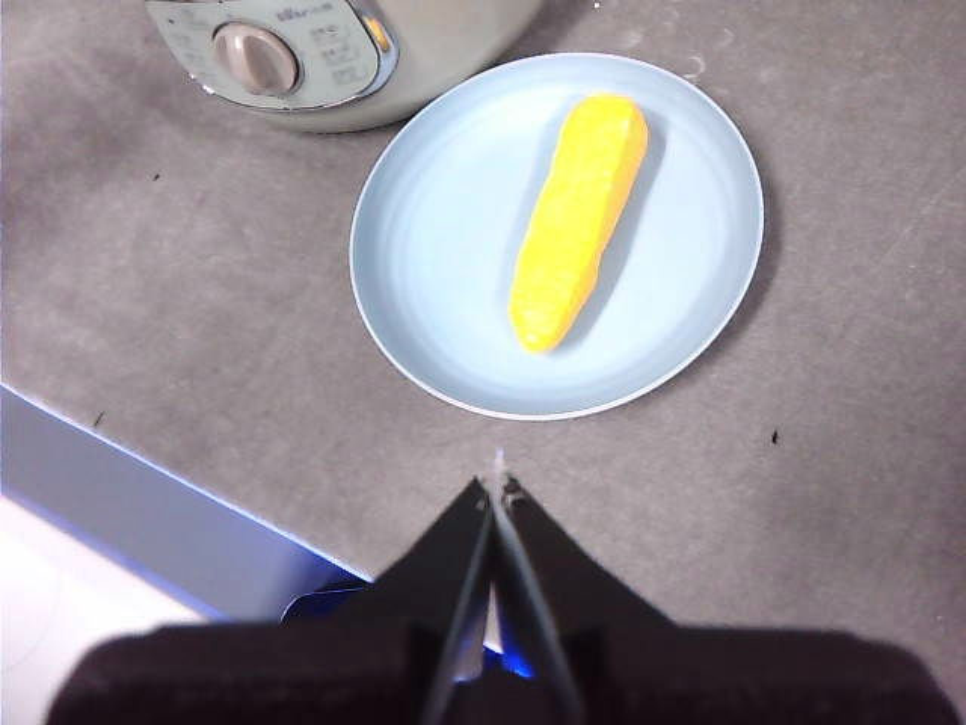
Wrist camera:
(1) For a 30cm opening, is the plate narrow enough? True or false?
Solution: true
